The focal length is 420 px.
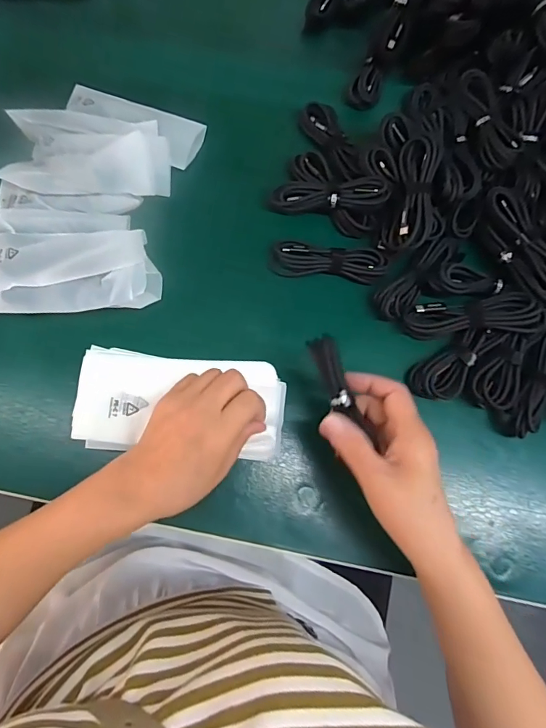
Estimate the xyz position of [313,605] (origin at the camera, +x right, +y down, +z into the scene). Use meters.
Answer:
(0.033, 0.235, 0.451)

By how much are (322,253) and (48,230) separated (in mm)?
274

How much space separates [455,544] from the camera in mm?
319

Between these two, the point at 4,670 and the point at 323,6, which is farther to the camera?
the point at 323,6

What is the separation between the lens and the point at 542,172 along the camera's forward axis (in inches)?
16.81

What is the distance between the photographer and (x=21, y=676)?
0.345 metres

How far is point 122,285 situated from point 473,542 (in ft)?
1.284

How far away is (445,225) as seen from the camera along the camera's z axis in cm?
44.5

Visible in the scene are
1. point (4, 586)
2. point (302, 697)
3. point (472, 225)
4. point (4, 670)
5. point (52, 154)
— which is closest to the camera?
point (302, 697)

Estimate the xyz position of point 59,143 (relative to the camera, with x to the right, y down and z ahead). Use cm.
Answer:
(-22.4, -23.1, 39.5)

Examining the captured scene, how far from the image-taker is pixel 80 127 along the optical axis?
1.326 ft

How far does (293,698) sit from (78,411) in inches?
9.82

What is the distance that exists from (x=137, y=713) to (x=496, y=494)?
335 mm

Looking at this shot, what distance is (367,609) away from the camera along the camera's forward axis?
46.4 centimetres

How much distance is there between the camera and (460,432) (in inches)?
16.96

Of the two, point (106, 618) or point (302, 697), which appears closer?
point (302, 697)

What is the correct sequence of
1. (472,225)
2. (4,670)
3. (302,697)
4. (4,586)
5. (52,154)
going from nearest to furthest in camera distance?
(302,697) < (4,586) < (4,670) < (52,154) < (472,225)

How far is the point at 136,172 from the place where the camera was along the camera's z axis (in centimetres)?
38.3

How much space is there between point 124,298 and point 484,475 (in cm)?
36.7

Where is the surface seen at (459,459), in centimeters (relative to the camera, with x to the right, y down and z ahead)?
(16.3, 8.3, 42.3)

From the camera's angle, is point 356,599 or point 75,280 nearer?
point 75,280

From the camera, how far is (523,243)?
427mm

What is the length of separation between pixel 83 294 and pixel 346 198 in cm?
27.7
